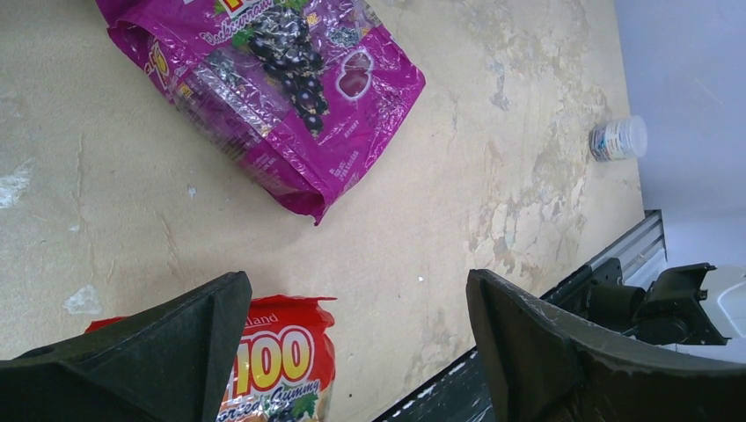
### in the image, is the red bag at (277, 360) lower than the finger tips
Yep.

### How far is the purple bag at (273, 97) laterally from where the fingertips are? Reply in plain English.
5 centimetres to the left.

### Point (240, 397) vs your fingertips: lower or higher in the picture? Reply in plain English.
In the picture, point (240, 397) appears lower than the fingertips.

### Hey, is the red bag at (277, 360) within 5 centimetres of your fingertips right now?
Nope

